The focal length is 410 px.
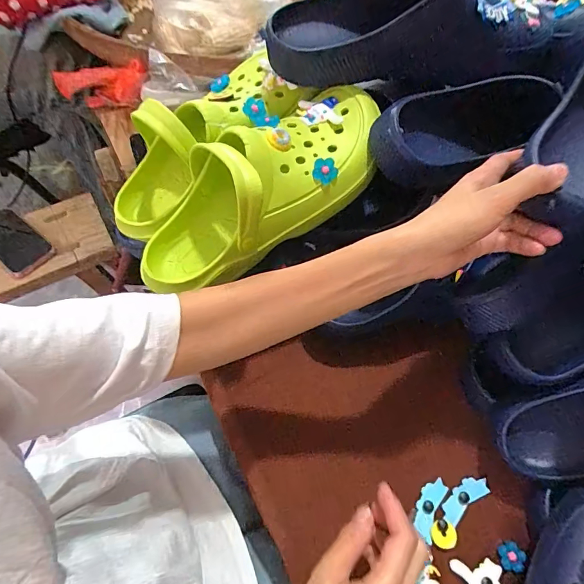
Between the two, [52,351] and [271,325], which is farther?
[271,325]

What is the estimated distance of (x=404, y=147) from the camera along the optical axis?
38.5 cm

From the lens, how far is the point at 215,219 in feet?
1.464

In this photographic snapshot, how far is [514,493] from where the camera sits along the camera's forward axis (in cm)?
43.3

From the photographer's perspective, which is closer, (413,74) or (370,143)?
(370,143)

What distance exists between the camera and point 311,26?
425mm

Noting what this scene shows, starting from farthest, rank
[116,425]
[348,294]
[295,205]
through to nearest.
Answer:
1. [116,425]
2. [295,205]
3. [348,294]

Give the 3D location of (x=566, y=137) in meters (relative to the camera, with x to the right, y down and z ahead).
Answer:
(0.231, -0.130, 0.336)

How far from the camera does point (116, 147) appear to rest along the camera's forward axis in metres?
0.750

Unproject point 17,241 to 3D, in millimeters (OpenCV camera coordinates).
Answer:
(-915, -172, 1385)

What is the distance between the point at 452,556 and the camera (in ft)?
1.348

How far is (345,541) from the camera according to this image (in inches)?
12.69

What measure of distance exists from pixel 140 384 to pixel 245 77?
0.350 meters

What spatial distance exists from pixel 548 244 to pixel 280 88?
305 mm

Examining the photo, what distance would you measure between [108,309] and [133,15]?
0.947 m

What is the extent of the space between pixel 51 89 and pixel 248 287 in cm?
91.6

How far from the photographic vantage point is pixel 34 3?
79.6 cm

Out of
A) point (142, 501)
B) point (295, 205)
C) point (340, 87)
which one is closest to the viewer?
point (295, 205)

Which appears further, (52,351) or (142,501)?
(142,501)

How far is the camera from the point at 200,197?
439 millimetres

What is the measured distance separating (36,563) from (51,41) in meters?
1.009

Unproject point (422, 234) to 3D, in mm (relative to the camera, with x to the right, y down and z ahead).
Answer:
(93, -42, 291)

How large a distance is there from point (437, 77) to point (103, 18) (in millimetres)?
810
